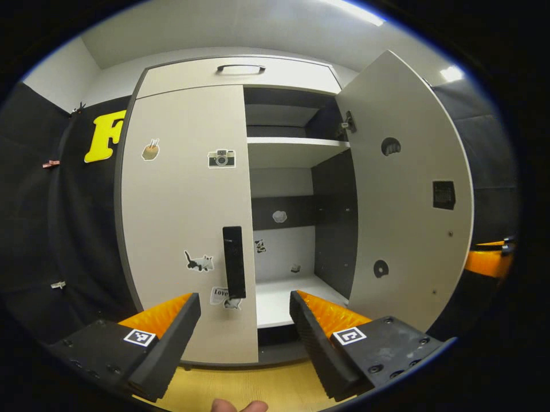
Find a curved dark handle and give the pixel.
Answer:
[240,68]

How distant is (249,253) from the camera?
1.006 feet

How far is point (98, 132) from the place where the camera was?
487mm

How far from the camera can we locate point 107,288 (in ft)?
1.627

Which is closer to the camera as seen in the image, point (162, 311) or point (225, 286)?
point (162, 311)

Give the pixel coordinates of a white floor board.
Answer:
(286, 298)

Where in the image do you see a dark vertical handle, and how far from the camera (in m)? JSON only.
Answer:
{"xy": [234, 262], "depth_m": 0.271}

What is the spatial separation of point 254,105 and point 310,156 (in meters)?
0.220

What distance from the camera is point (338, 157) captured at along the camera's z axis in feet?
1.467

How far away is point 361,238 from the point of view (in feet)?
1.186

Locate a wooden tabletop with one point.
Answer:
(243,387)

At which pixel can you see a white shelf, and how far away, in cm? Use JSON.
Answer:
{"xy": [298, 142], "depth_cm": 37.4}

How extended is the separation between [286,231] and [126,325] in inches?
22.87

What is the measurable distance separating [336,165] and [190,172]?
36.4cm

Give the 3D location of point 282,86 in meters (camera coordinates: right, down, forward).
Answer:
(0.033, -0.309, 0.338)

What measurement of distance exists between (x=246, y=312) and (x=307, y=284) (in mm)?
307

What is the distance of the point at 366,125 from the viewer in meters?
0.294

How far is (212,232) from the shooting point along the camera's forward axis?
297 millimetres

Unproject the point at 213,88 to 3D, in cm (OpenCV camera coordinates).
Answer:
(-11.7, -29.1, 30.2)

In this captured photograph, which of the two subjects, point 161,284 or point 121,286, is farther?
point 121,286

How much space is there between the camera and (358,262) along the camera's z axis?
363 mm

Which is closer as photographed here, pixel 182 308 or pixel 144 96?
pixel 182 308
